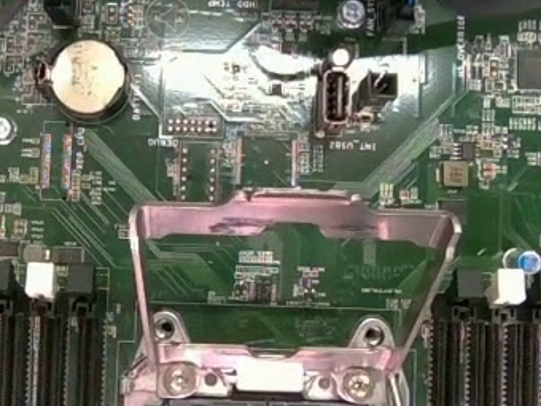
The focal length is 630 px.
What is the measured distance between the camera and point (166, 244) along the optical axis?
169mm

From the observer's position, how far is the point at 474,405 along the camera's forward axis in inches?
6.62

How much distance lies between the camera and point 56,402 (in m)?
0.160

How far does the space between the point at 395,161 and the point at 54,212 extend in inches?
3.70

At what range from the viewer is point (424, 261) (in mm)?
174

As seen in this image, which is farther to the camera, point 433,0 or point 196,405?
point 433,0

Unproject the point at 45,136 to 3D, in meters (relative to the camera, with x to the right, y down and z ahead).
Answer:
(-0.062, -0.018, 0.170)

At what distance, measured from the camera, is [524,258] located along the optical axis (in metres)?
0.173

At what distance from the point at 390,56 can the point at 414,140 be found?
0.080 ft

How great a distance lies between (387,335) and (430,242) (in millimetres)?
28

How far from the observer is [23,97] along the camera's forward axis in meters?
0.170

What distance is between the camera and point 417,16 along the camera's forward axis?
0.182 m

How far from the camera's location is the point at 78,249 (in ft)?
0.547

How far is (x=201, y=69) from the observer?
0.575ft

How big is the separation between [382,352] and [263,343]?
0.032 metres

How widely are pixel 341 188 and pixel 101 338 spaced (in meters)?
0.077

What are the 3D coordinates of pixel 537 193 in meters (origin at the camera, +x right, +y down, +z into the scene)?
(0.073, -0.002, 0.179)

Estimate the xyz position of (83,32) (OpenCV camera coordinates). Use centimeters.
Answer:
(-5.2, -4.7, 17.4)

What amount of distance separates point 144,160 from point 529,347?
114 mm

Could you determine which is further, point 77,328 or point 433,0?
point 433,0
